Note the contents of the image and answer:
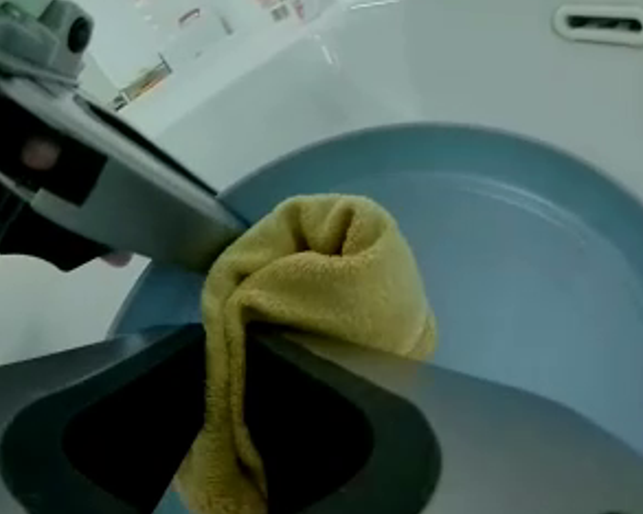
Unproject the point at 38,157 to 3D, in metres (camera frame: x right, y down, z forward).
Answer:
(-0.083, -0.026, 0.072)

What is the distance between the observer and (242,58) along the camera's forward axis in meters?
0.355

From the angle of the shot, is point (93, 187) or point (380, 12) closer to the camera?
point (93, 187)

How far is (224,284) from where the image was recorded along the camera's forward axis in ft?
0.354

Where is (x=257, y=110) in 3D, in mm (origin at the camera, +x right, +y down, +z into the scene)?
(-67, -163, 343)

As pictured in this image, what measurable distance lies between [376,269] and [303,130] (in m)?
0.301

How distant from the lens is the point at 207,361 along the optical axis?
0.106 m

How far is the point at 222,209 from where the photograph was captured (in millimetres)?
119

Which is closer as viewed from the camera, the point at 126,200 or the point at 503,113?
the point at 126,200

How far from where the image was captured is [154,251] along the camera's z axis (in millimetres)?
103

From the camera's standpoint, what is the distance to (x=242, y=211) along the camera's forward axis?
0.133m

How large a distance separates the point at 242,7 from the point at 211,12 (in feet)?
0.952

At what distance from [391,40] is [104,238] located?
0.277 m

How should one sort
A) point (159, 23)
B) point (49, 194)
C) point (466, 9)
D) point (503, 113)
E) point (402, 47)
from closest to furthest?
point (49, 194) → point (466, 9) → point (503, 113) → point (402, 47) → point (159, 23)

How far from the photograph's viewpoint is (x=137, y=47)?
113.74 inches

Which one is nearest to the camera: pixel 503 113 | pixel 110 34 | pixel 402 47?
pixel 503 113

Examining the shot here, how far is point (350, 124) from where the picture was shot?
37.3 centimetres

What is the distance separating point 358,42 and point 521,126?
0.175m

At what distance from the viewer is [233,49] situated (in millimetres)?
404

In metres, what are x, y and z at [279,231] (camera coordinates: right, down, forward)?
(-0.013, -0.008, 0.110)

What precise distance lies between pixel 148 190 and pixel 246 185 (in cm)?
4.8

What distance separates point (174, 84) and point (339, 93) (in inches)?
10.16

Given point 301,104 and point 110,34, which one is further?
point 110,34
